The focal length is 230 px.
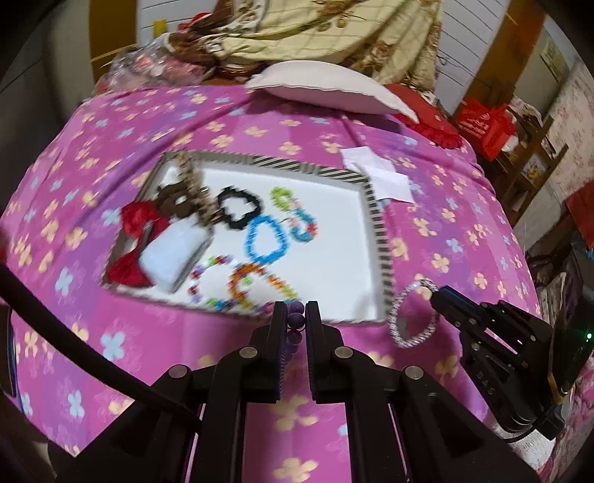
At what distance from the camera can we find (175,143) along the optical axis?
1.164 ft

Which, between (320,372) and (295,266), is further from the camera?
(295,266)

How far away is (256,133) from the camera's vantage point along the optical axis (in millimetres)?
410

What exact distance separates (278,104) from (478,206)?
0.60 meters

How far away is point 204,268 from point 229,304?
0.05 meters

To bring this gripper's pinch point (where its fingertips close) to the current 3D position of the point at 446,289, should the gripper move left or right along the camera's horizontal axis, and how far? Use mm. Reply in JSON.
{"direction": "right", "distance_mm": 138}

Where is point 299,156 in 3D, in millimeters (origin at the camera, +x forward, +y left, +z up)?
(396, -4, 170)

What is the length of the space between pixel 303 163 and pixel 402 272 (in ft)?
0.72

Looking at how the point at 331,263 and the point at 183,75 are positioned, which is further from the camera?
the point at 183,75

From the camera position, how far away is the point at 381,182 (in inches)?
14.84

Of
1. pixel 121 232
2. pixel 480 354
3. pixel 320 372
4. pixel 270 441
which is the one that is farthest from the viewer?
pixel 121 232

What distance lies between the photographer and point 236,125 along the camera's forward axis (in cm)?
41.8

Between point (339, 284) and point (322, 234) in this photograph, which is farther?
point (322, 234)

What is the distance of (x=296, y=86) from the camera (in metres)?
0.39

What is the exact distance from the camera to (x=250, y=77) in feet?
2.13

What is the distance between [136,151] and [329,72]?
0.45m

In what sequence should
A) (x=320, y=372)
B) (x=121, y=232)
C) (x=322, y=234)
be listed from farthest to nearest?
(x=322, y=234)
(x=121, y=232)
(x=320, y=372)

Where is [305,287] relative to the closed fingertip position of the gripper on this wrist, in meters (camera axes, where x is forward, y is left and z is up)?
(0.137, -0.010, -0.010)

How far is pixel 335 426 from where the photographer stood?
191 mm

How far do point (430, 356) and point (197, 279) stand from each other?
0.32 meters

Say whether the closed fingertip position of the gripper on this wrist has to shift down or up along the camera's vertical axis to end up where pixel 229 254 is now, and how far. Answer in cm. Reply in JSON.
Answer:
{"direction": "up", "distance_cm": 2.9}

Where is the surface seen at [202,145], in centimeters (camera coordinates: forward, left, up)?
(36.7, 17.6, 19.3)

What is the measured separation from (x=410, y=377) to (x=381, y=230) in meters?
0.26

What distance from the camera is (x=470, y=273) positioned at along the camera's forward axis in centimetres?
34.4

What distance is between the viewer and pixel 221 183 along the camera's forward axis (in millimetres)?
322

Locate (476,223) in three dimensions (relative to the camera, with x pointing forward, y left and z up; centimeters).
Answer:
(43.4, -44.4, 6.3)

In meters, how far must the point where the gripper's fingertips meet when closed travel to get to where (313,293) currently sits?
0.14
